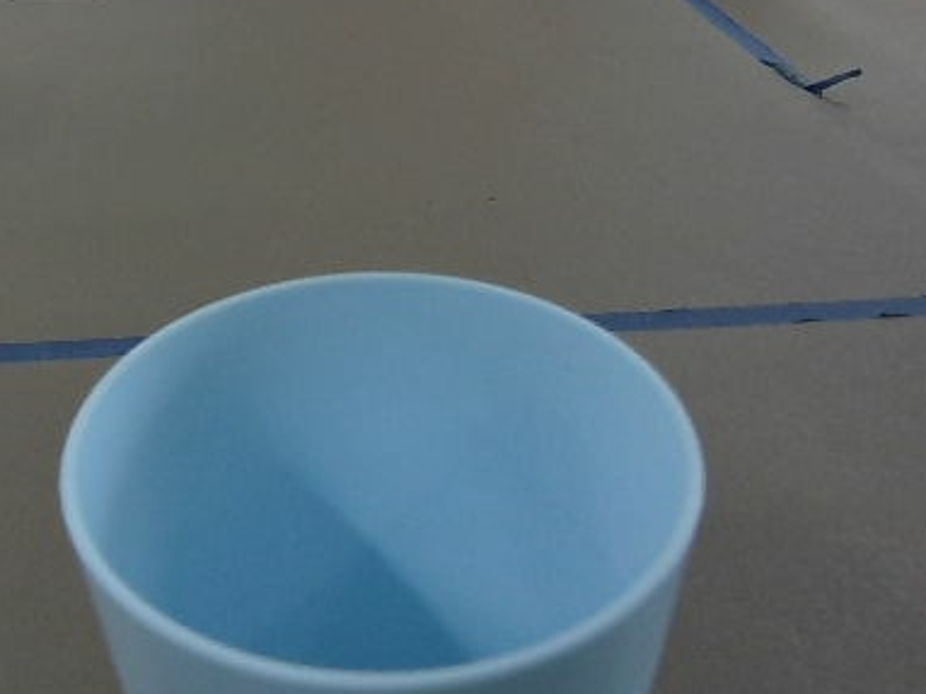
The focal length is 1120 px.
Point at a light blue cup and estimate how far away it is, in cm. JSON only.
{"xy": [383, 513], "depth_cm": 18.0}
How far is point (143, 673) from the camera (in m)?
0.125
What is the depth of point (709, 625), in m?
0.220
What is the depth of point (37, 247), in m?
0.378
